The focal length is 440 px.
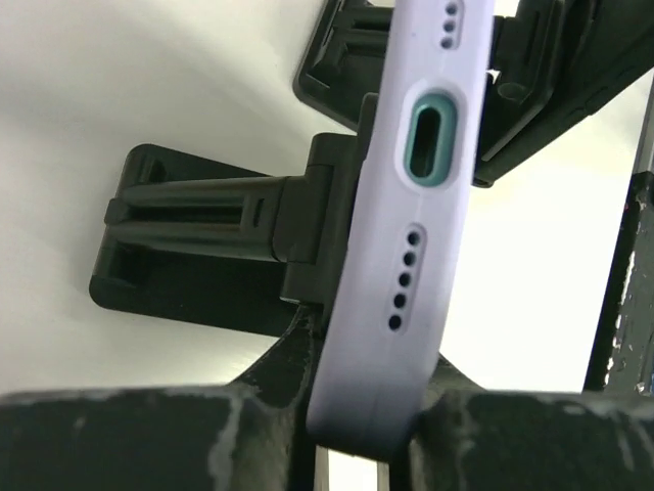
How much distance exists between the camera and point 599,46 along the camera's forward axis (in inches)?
5.63

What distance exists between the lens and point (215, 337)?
20.3 centimetres

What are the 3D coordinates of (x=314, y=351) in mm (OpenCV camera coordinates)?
(-3, 23, 95)

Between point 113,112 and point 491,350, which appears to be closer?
point 113,112

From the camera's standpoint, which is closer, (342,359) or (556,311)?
(342,359)

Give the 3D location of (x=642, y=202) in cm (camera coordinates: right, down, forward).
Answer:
(26.8, -3.7, 35.3)

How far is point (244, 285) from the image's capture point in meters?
0.200

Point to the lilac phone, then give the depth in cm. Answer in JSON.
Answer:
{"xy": [409, 205], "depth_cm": 6.6}

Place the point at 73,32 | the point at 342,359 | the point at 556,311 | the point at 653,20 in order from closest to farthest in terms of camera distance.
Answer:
1. the point at 342,359
2. the point at 653,20
3. the point at 73,32
4. the point at 556,311

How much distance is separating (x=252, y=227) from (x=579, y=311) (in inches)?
11.09

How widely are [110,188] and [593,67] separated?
0.192 meters

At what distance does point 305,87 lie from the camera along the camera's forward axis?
223mm

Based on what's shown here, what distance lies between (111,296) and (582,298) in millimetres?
304

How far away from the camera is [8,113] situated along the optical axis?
17.9 cm

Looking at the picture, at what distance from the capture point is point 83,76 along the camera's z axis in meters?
0.190

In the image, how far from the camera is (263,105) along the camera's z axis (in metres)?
0.221

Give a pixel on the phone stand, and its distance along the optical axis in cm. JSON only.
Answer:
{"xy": [197, 246], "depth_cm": 14.1}

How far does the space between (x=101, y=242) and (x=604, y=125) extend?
1.195 ft

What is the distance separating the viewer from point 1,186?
17.6cm
